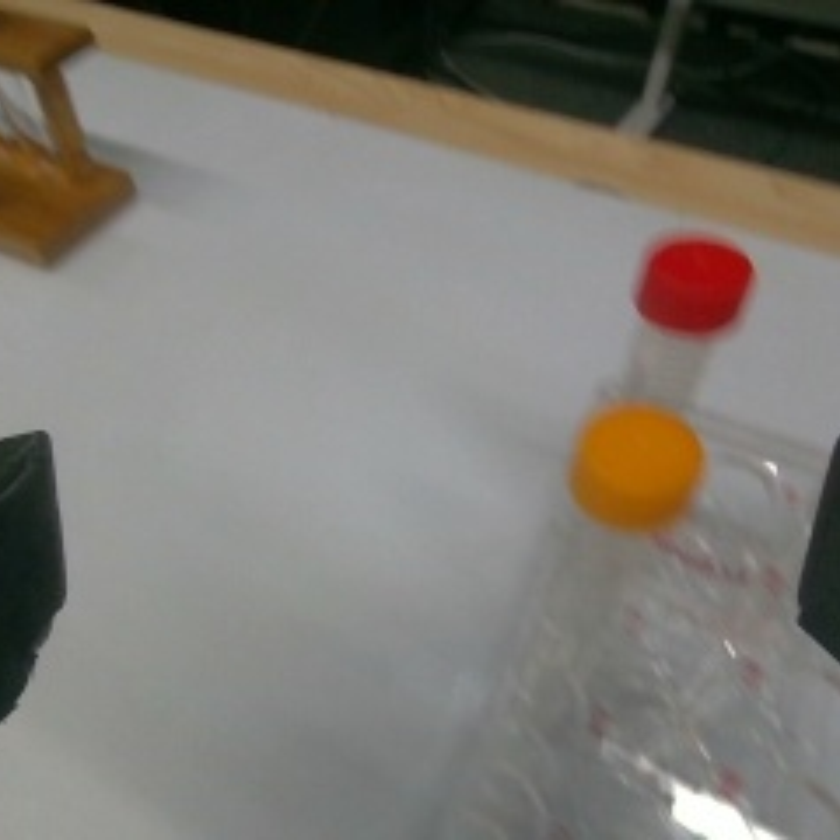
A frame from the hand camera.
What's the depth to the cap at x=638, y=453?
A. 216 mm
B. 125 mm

B

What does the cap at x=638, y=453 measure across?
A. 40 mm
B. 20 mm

B

